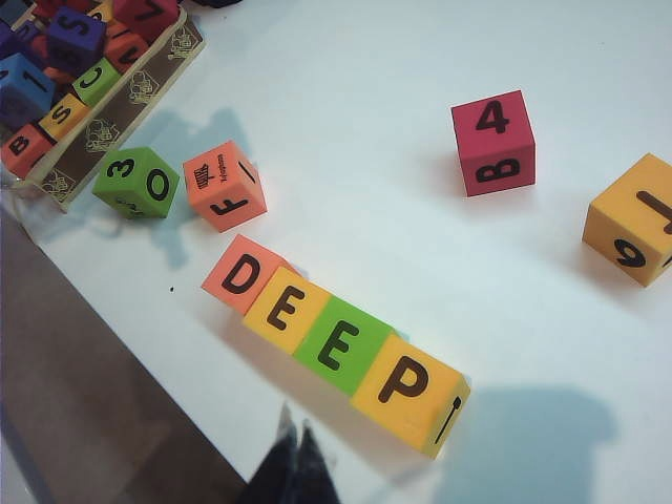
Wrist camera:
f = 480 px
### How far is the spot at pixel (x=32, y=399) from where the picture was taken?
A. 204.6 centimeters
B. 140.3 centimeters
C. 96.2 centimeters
B

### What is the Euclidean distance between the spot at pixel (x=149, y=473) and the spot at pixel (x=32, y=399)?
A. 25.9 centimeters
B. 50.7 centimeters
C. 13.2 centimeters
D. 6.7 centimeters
B

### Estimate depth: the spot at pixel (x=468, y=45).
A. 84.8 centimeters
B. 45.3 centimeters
B

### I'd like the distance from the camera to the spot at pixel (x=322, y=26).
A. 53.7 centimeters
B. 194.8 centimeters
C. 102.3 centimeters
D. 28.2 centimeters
A

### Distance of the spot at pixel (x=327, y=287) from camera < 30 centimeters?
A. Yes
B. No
B

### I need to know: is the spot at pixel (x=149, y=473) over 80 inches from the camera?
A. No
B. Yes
A

